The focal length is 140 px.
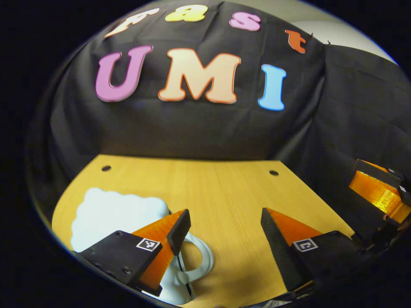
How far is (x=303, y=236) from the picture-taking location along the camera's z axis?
6.3 cm

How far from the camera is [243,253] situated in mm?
225

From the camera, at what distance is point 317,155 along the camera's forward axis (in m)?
0.630

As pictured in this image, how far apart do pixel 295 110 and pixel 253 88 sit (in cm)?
28.1

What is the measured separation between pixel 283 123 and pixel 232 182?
1.436ft

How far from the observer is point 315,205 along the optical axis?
367 millimetres

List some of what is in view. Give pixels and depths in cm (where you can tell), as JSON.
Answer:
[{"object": "white cloud-shaped suitcase", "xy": [118, 214]}, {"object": "wooden table", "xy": [227, 188], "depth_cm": 46.7}]

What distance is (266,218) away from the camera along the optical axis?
0.116 metres

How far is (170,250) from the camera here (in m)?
0.076

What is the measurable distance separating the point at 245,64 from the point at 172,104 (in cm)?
36.9

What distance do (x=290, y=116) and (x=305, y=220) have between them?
1.875ft

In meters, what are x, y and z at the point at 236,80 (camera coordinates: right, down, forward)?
(0.118, -0.355, 0.492)

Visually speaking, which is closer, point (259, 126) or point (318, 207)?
point (318, 207)

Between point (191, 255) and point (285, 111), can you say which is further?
point (285, 111)

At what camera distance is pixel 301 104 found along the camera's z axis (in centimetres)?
56.9

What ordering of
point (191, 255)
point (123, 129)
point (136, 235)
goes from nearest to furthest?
point (136, 235)
point (191, 255)
point (123, 129)

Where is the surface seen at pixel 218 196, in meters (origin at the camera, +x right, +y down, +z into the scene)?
(0.041, 0.157, 0.429)

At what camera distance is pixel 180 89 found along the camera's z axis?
483 millimetres
